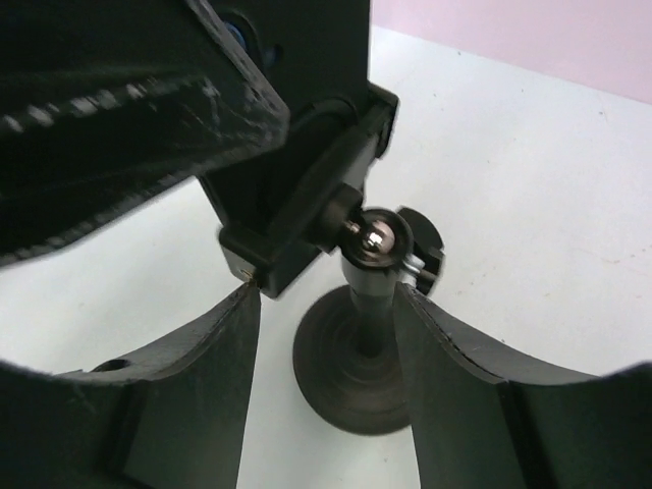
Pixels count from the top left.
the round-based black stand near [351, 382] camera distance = 284 millimeters.
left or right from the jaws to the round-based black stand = Right.
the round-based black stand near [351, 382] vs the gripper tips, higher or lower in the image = Lower.
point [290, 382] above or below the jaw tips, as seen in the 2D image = Below.
